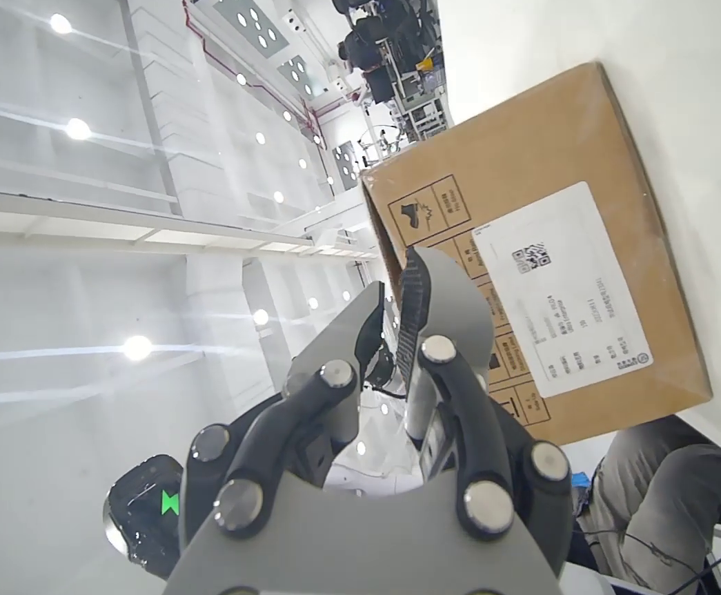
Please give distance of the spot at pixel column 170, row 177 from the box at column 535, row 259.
Close to 558.8 cm.
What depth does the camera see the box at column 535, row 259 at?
Estimated at 20.3 cm.
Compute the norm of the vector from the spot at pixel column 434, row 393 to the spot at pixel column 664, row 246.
Best guess: 19.6 cm.
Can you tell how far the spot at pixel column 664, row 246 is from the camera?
Its depth is about 17.6 cm.
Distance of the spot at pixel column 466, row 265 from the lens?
21.6 cm.
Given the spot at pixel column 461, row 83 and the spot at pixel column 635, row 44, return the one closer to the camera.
The spot at pixel column 635, row 44, it seems.
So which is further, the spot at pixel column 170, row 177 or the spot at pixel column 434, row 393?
The spot at pixel column 170, row 177 is further away.
